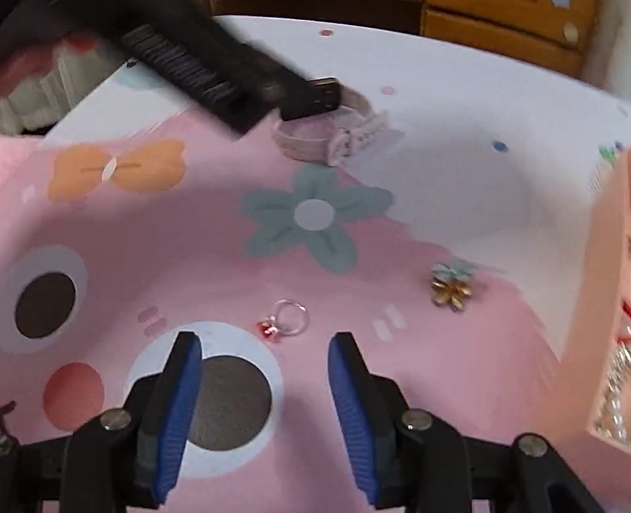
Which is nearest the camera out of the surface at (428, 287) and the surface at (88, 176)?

the surface at (428, 287)

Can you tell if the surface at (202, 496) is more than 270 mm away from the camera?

nope

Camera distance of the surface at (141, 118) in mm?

265 mm

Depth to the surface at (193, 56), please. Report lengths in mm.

100 mm

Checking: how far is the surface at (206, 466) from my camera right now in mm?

137 mm

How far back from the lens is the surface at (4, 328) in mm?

168 mm

